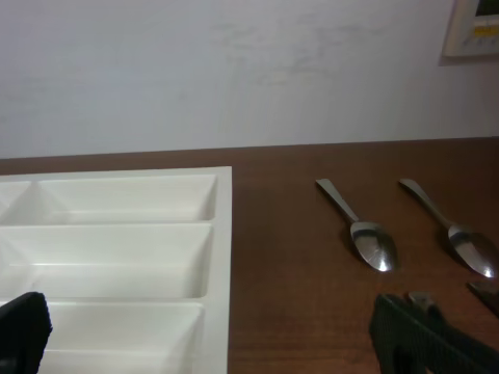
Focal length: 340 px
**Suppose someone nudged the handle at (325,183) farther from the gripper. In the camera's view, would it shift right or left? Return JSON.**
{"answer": "right"}

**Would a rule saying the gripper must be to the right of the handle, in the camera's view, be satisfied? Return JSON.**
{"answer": "no"}

